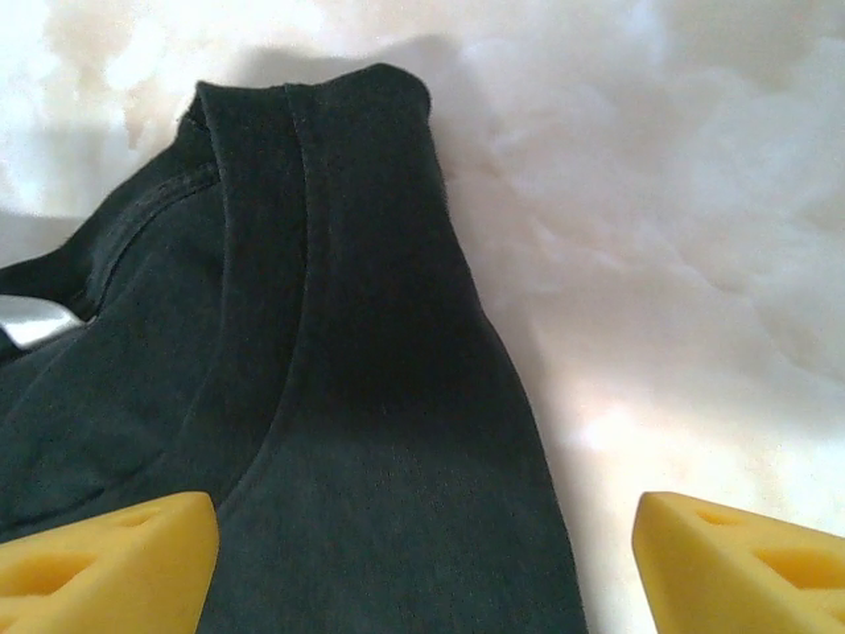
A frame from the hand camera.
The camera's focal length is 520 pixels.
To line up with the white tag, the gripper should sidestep left.
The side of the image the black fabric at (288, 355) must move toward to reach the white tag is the left.
